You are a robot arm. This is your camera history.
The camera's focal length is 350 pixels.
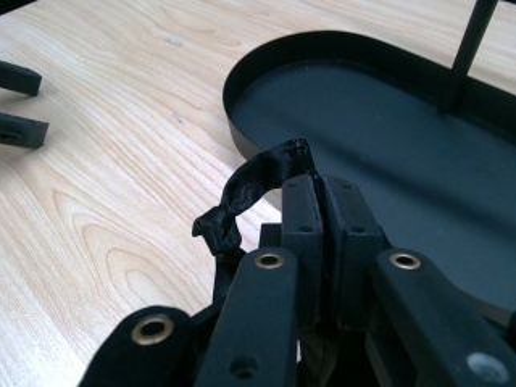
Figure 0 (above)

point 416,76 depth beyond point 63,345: 8 cm.
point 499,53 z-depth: 31 cm.
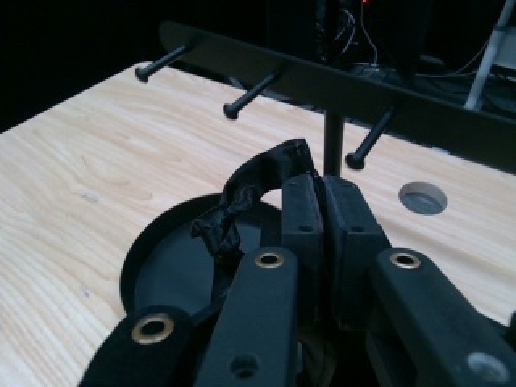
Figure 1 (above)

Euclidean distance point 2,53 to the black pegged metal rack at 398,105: 110 cm.
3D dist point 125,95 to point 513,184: 56 cm.
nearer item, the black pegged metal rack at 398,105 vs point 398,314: Point 398,314.
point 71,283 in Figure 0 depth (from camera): 22 cm.
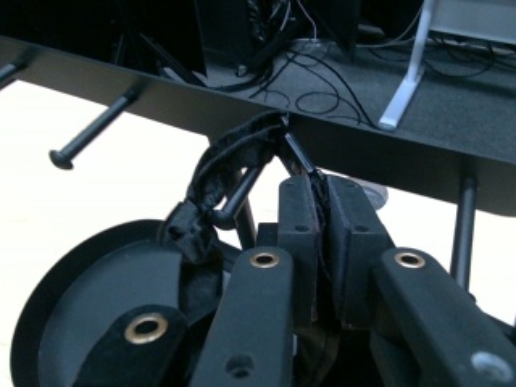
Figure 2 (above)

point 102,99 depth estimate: 16 cm.
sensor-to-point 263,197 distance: 35 cm.
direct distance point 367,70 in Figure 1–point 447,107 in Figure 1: 185 cm.
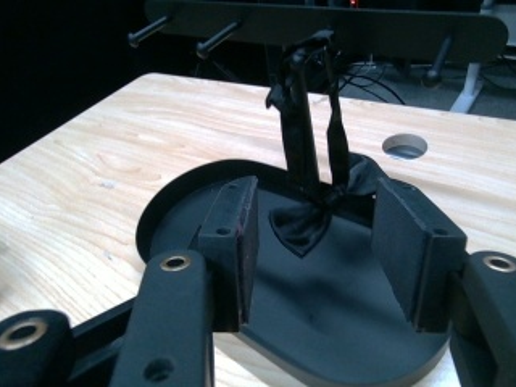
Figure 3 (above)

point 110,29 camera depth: 123 cm.
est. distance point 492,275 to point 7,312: 41 cm.
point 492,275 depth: 6 cm.
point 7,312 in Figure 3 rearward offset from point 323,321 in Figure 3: 9 cm.
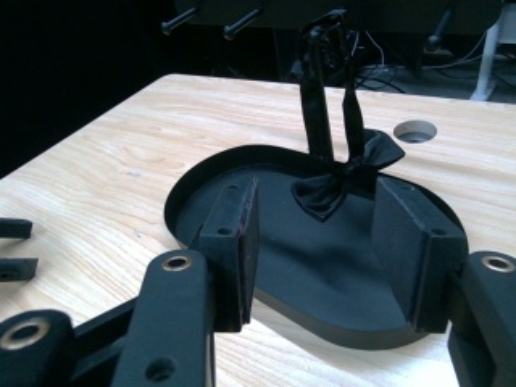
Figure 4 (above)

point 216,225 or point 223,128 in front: Point 216,225.
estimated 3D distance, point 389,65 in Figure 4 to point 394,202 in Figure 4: 205 cm.
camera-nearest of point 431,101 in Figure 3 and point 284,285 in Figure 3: Point 284,285 in Figure 3.
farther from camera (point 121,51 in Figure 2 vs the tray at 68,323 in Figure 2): Point 121,51 in Figure 2.
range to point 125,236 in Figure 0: 24 cm.
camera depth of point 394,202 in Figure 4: 9 cm.
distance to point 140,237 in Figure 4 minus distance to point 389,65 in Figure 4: -149 cm.
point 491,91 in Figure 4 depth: 146 cm.
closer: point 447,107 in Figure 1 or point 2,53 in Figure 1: Point 447,107 in Figure 1.
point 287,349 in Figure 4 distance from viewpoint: 26 cm.
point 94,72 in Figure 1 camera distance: 117 cm.
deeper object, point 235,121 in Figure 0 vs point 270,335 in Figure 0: Point 235,121 in Figure 0.
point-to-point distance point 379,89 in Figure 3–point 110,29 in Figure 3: 119 cm.
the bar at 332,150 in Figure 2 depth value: 11 cm.
